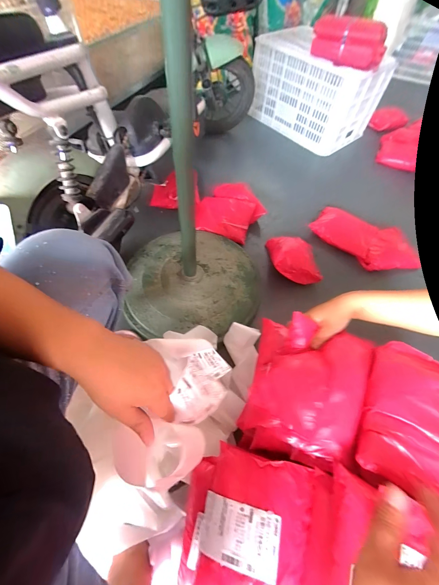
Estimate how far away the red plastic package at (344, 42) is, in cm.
103.9
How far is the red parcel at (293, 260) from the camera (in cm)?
84.7
